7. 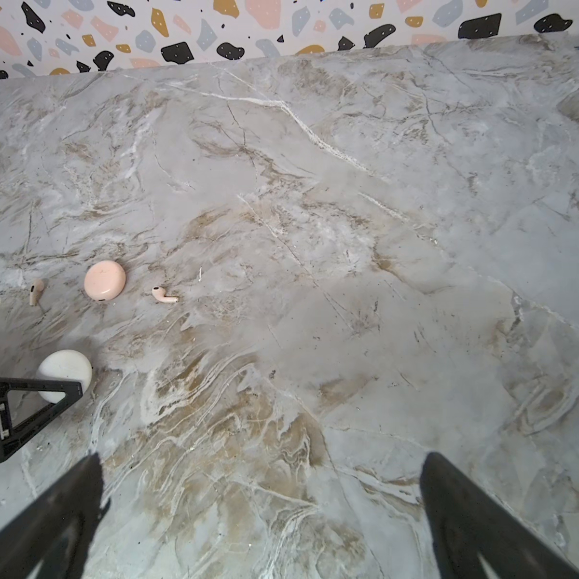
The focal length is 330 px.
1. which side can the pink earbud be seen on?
left
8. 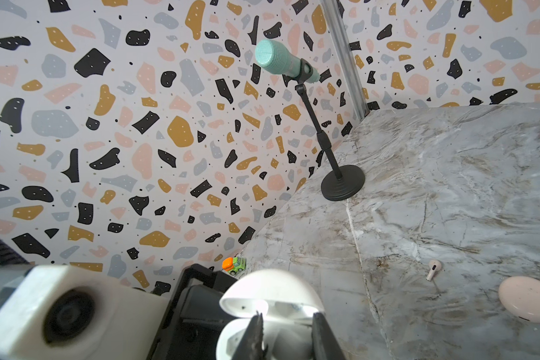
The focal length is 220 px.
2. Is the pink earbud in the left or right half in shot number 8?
right
